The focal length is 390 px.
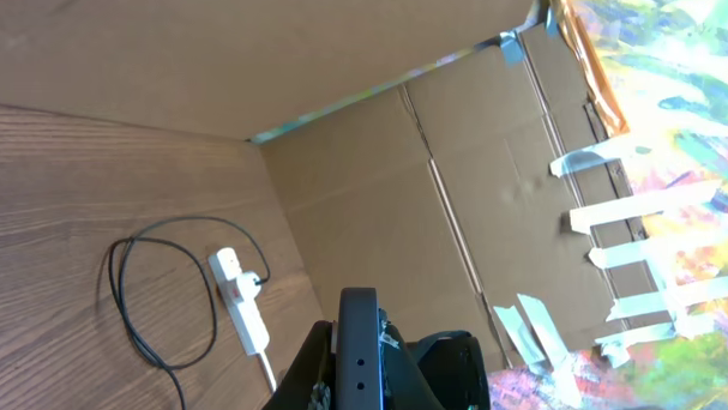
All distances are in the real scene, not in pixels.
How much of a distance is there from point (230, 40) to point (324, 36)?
0.501 ft

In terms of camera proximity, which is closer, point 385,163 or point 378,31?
point 378,31

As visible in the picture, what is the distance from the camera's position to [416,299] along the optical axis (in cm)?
105.6

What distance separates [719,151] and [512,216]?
0.48 meters

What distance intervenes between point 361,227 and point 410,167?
8.27 inches

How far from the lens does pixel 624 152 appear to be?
0.94 metres

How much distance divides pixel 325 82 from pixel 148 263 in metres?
0.48

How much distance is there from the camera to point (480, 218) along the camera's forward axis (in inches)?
39.72

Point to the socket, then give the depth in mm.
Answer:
[241, 301], 708 mm

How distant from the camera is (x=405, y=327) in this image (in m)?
1.07

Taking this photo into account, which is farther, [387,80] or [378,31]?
[387,80]

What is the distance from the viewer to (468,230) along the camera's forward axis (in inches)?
40.02

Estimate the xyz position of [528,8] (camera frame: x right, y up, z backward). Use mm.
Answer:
(351, 418, -825)

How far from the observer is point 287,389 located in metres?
0.06

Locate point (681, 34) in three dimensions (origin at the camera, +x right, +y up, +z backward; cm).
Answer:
(73.5, 39.5, -89.5)

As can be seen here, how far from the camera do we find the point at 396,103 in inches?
40.30

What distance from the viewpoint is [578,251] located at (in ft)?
3.20

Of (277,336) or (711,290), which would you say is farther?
(711,290)
